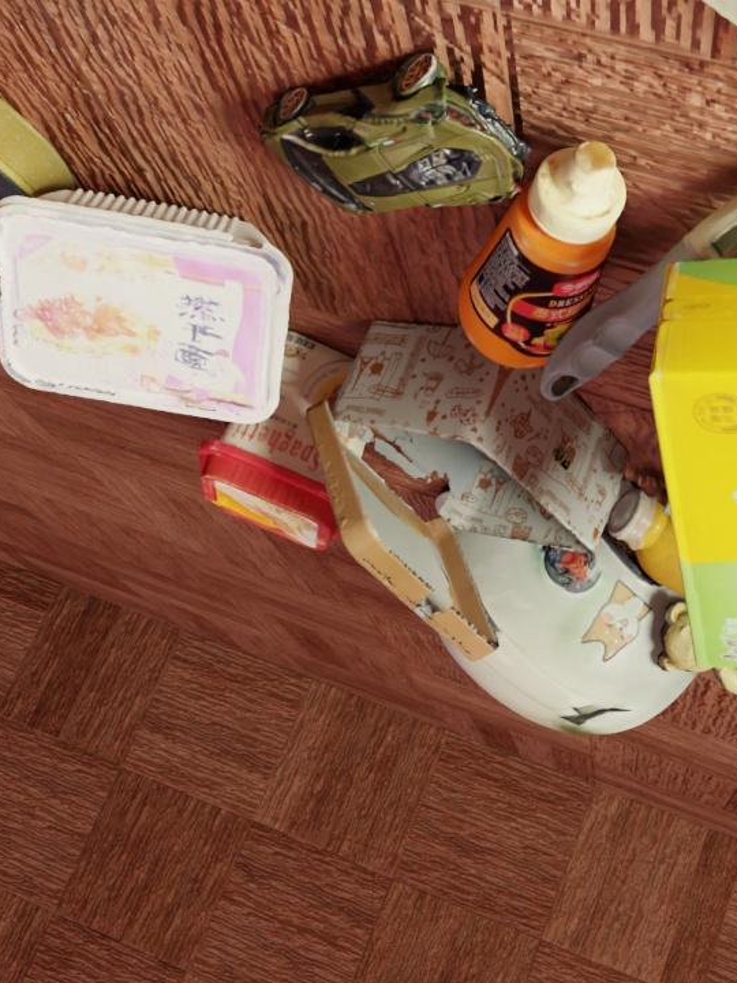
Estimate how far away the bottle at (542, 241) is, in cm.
58.8
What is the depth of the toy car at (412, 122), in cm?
57.9
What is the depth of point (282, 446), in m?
0.85
